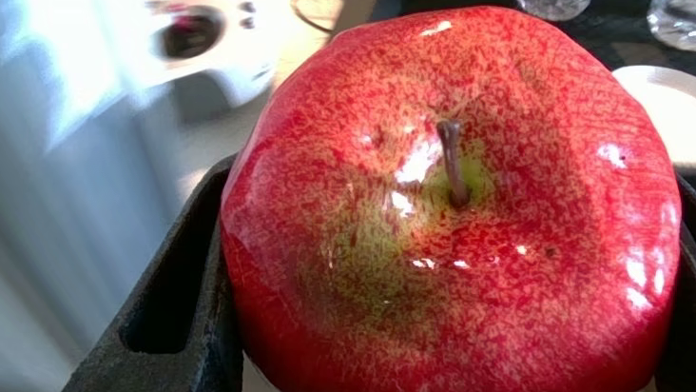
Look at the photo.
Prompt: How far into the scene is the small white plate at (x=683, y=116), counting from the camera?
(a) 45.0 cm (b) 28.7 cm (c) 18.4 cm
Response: (a) 45.0 cm

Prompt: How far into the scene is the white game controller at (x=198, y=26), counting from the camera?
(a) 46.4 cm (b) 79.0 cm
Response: (a) 46.4 cm

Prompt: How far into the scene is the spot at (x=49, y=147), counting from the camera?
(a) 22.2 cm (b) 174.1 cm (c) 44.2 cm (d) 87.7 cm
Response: (a) 22.2 cm

